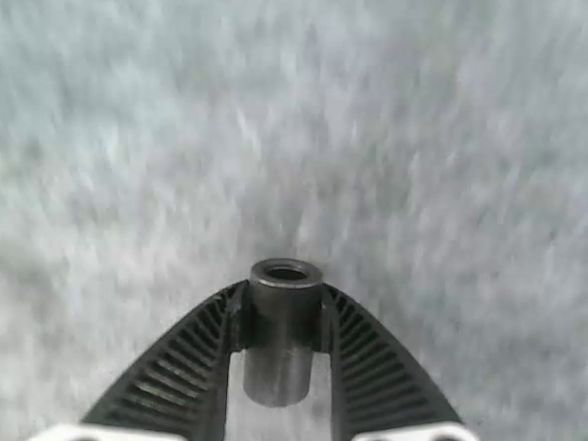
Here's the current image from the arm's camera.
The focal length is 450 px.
estimated depth of the surface at x=68, y=292 (millimetres): 136
true distance the surface at x=269, y=224 to the surface at x=68, y=292 (millimetres): 63
the surface at x=269, y=224 z distance from camera (millimetres): 130
lens-to-surface at x=251, y=162 distance (millimetres): 129
the surface at x=125, y=88 to the surface at x=114, y=74 straight line (millimetres): 5
